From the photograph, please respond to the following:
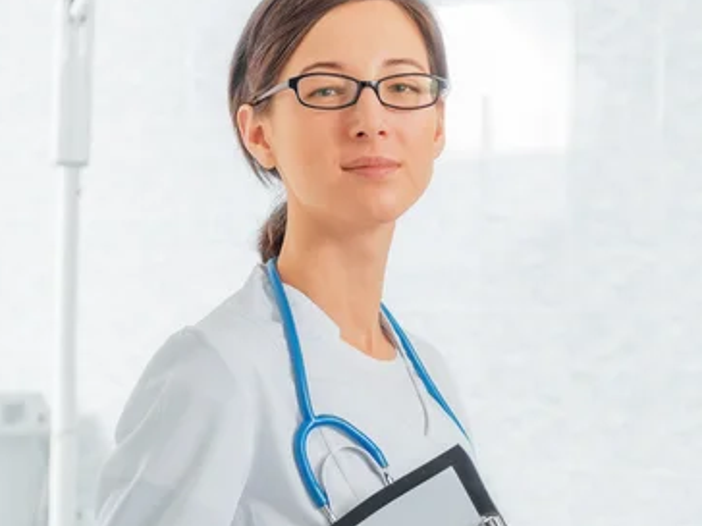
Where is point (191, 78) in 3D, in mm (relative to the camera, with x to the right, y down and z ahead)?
(-305, -355, 2271)

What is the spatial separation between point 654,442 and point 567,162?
48 centimetres

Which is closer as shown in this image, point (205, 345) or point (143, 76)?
point (205, 345)

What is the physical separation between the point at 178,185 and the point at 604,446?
0.93 meters

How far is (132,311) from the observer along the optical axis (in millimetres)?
2285

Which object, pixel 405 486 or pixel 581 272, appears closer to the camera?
pixel 405 486

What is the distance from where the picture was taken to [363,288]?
2.97 feet

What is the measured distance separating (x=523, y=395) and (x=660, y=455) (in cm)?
24

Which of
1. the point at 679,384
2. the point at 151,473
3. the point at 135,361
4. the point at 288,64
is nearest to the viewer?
the point at 151,473

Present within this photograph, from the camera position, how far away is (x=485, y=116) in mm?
2056

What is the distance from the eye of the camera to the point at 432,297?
2.07 metres

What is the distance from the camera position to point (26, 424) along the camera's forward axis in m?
2.27

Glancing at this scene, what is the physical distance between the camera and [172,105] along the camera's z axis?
2.28 metres

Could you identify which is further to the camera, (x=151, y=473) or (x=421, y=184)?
(x=421, y=184)

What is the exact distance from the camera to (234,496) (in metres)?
0.75

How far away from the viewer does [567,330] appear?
6.53ft

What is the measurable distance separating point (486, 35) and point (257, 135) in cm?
121

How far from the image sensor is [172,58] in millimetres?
2284

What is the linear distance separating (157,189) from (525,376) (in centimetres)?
80

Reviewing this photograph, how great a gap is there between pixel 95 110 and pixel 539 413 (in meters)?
1.05

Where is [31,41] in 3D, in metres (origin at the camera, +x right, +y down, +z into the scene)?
(-0.65, -0.45, 2.41)

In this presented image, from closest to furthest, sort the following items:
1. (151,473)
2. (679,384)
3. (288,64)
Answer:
(151,473), (288,64), (679,384)

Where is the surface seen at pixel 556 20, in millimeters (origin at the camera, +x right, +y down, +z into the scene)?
(351, -415, 2017)
